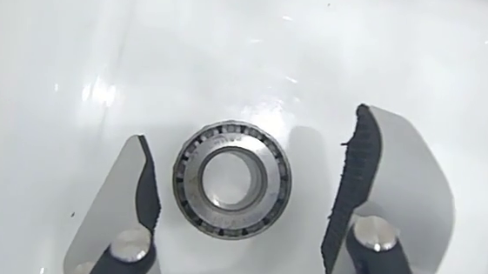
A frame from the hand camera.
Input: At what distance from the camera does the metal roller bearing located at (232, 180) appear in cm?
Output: 13.9
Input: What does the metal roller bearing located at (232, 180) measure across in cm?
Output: 3.8
